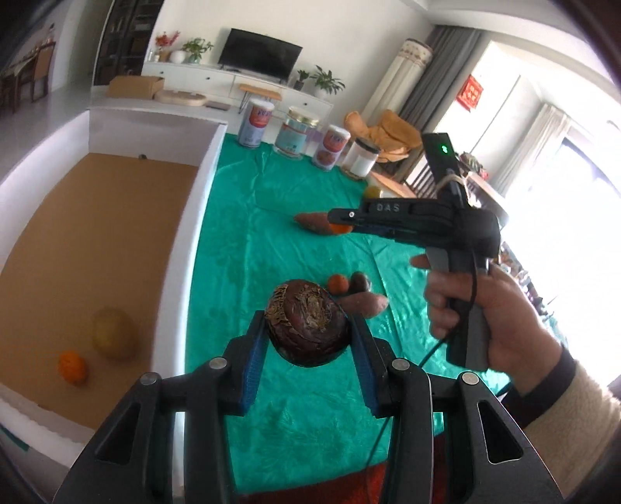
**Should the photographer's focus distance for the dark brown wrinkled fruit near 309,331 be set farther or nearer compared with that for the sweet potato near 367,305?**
nearer

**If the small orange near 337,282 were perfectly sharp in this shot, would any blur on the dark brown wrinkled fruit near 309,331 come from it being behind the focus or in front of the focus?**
in front of the focus

